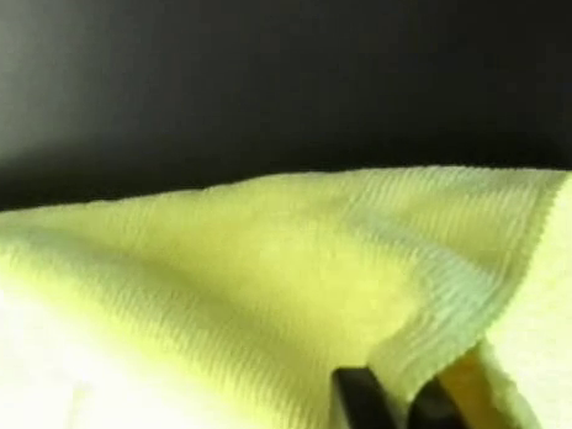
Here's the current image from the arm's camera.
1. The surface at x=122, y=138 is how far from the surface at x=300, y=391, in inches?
around 4.3 in
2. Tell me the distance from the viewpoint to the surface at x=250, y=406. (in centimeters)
around 19.4 cm
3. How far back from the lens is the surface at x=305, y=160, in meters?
around 0.257 m
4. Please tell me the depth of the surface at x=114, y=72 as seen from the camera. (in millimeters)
around 260 mm
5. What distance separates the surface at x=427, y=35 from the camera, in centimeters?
around 23.6 cm
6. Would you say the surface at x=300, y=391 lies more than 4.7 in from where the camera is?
yep
